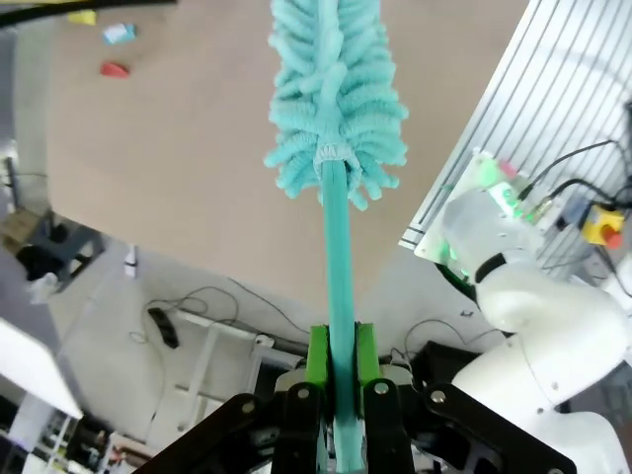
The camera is 437 millimetres above the table.
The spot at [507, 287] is 102 millimetres above the table.
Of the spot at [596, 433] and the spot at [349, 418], the spot at [596, 433] is lower.
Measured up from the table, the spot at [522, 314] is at 139 millimetres.
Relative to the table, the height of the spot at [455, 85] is 0 millimetres.
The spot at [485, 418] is 394 millimetres above the table.
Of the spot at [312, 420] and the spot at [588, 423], the spot at [312, 420] is higher.
